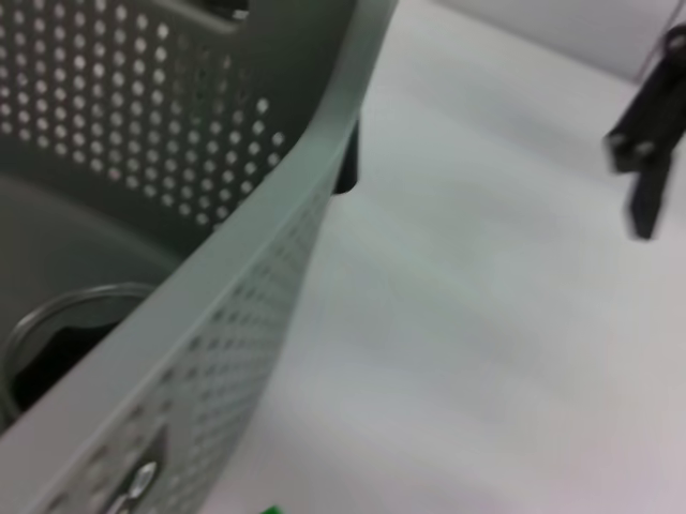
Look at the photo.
**Question:** What's the camera depth reading for the point at (495, 394)? Use cm. Roughly is fine. Leave out the unit.
**Answer:** 32

**Question:** What's the camera depth reading for the point at (280, 268)? Use cm. Roughly is fine. Leave out the unit.
**Answer:** 19

**Question:** What's the camera depth reading for the point at (293, 426)? Use cm. Roughly is fine. Leave out the unit.
**Answer:** 28

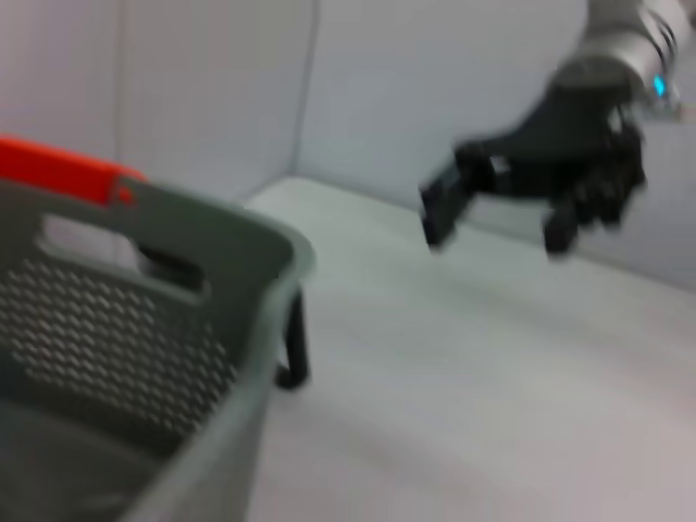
**Question:** What's the camera depth reading for the point at (663, 243)? Use cm. Roughly is fine. Leave out the unit.
**Answer:** 79

**Question:** What's the camera depth reading for the point at (358, 108)? Use cm. Roughly is fine. Leave out the unit.
**Answer:** 87

**Question:** What's the camera depth reading for the point at (125, 63)? Use cm. Roughly is fine. Leave out the unit.
**Answer:** 54

